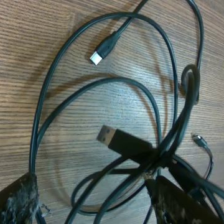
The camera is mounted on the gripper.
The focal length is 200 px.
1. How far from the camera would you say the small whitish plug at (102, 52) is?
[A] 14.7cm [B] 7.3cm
A
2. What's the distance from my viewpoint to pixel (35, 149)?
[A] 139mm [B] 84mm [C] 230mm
A
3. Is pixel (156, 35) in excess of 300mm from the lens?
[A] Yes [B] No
B
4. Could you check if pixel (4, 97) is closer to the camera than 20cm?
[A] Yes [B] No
A
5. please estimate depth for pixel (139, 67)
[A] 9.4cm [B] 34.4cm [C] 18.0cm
C
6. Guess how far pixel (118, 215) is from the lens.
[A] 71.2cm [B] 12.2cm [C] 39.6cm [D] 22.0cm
D
